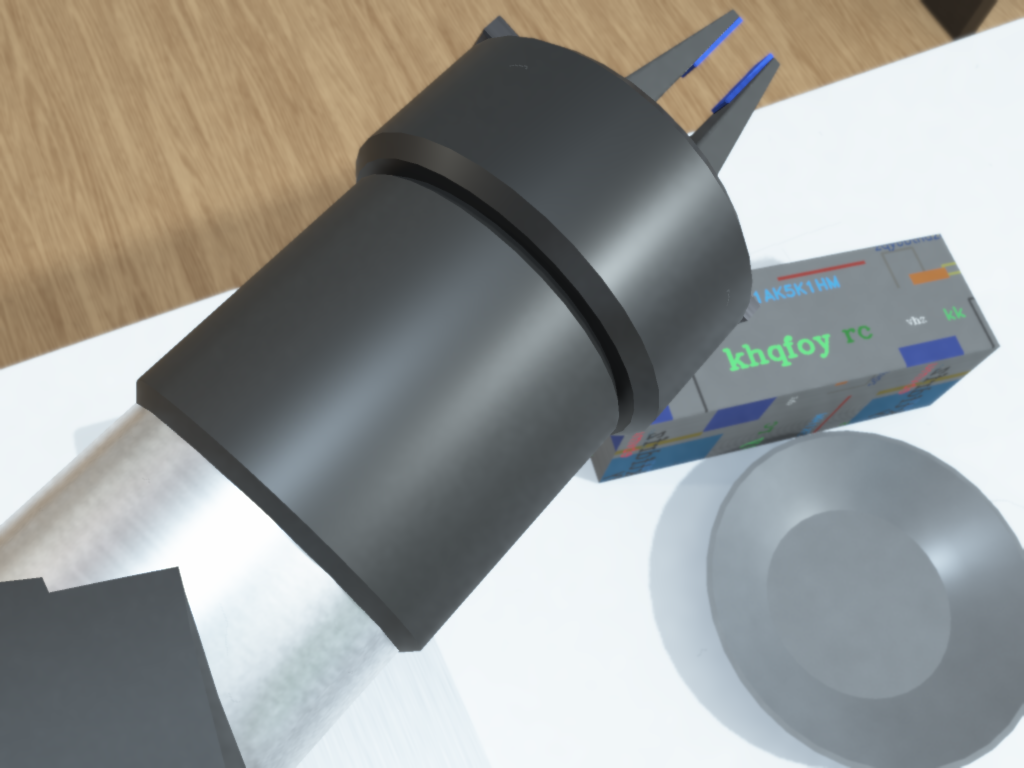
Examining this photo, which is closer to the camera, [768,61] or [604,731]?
[768,61]

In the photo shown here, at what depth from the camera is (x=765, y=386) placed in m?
0.460

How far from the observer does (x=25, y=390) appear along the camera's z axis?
498mm

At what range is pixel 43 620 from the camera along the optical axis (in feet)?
0.479

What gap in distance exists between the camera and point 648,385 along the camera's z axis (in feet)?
0.618

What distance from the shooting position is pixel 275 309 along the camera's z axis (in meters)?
0.170

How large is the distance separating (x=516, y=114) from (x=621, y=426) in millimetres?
68

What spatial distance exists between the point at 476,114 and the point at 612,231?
0.110 feet

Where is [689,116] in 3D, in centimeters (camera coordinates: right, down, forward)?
(30.5, -46.0, 169.0)

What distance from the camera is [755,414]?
475mm

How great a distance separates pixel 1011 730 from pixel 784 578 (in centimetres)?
11.9

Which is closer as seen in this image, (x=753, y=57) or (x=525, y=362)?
(x=525, y=362)

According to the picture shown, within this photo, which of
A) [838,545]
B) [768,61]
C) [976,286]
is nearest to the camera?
[768,61]

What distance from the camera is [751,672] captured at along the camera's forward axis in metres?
0.454

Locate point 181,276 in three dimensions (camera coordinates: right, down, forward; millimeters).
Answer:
(-489, -159, 1454)

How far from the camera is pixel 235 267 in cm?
147.0

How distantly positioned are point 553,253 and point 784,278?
0.341 meters
